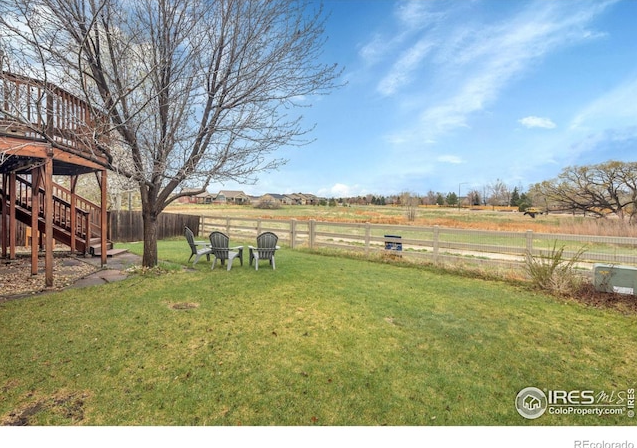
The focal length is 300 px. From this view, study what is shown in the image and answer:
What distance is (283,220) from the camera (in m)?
11.7

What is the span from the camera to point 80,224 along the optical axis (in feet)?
30.4

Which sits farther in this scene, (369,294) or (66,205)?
(66,205)

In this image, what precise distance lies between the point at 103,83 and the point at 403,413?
6782 mm

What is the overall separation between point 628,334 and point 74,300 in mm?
7592

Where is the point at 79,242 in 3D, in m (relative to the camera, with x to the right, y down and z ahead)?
(-6.91, 0.54, 8.64)

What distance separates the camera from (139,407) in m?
2.17

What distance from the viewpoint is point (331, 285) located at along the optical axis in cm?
581

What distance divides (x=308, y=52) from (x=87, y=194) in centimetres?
1961

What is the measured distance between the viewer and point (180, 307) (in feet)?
14.4

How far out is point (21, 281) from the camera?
18.0 feet

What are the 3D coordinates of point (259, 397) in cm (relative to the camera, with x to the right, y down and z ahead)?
(-46, 134, 232)

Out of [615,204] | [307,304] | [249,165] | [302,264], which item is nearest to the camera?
[307,304]

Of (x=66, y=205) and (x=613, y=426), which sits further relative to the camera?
(x=66, y=205)

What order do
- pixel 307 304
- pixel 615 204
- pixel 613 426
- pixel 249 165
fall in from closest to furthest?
pixel 613 426 < pixel 307 304 < pixel 249 165 < pixel 615 204

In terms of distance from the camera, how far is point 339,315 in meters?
4.17

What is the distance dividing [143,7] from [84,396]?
22.0 feet

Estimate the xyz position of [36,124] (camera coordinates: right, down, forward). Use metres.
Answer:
(-4.44, -1.56, 4.71)

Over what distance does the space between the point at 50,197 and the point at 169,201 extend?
78.8 inches

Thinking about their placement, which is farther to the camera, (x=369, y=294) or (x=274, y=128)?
(x=274, y=128)

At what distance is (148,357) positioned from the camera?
291cm

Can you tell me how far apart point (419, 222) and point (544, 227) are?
762 cm

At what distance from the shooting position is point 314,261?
840 cm
